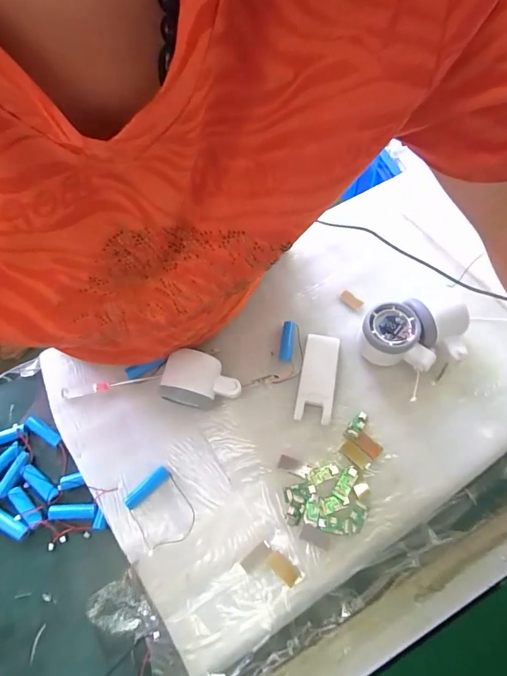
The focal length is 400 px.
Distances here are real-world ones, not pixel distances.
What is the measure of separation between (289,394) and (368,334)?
108mm

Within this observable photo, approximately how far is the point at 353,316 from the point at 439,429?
157 millimetres

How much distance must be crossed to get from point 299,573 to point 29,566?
10.64 inches

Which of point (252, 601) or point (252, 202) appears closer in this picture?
point (252, 202)

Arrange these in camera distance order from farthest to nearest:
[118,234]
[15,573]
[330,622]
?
[15,573]
[330,622]
[118,234]

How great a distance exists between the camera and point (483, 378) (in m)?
0.444

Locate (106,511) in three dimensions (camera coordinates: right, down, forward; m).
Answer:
(-0.146, 0.172, 0.393)

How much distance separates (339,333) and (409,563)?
9.60 inches

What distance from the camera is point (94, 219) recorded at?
0.707ft

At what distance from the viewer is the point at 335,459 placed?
16.10 inches

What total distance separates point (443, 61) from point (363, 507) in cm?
35.8

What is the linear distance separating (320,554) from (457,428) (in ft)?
0.638

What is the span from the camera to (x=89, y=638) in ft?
1.231

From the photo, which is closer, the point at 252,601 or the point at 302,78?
the point at 302,78

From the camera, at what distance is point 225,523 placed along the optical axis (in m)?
0.392

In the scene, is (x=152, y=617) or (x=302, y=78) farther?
(x=152, y=617)

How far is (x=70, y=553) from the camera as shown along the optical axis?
1.320 ft

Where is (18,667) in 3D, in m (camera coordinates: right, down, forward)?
(-0.218, 0.305, 0.366)

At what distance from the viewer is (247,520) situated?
0.391 meters

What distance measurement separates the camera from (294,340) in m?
0.467

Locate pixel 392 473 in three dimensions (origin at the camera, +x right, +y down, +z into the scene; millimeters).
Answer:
(141, 138, 402)

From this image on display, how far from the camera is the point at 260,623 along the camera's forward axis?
0.356 metres

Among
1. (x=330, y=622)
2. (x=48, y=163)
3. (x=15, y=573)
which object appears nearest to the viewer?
(x=48, y=163)
